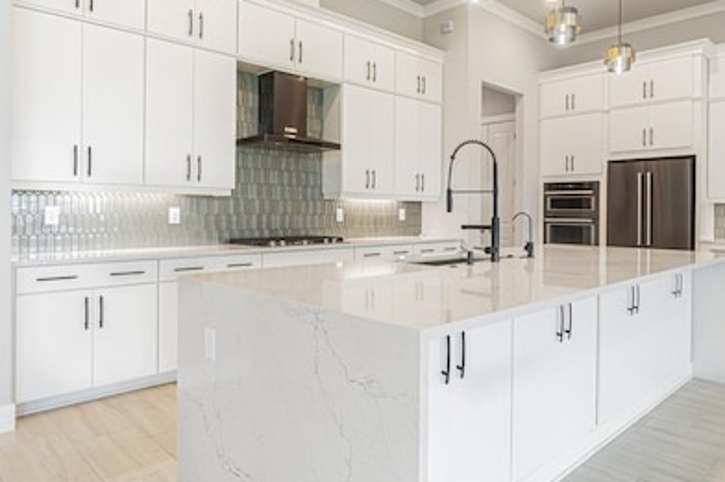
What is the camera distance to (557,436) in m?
2.22

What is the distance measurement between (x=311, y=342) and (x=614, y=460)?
172cm

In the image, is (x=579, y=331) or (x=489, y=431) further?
(x=579, y=331)

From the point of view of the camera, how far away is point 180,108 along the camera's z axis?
3797 mm

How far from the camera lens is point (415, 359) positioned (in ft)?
4.06

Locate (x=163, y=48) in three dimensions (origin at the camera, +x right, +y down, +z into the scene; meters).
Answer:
(-1.34, -1.33, 3.68)

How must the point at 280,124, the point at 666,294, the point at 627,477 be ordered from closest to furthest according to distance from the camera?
the point at 627,477 → the point at 666,294 → the point at 280,124

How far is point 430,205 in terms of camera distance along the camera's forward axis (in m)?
5.65

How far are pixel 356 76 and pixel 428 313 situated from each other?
12.3 feet

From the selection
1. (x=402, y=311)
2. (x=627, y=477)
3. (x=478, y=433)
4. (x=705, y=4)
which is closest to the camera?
(x=402, y=311)

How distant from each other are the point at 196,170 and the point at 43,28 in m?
1.22

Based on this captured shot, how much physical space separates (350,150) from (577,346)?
9.80 ft

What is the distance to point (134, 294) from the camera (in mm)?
3478

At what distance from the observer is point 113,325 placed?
11.2 ft

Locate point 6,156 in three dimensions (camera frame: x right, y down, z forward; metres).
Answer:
(-1.85, -0.46, 2.97)

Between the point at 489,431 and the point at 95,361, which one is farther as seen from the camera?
the point at 95,361

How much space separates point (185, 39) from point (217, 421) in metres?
2.79

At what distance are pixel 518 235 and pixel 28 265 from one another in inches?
202

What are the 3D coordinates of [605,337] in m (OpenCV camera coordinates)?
(1.21, 0.48, 2.50)

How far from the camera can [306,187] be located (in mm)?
4873

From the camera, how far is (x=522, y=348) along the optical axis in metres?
2.00

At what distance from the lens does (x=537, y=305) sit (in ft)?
4.79
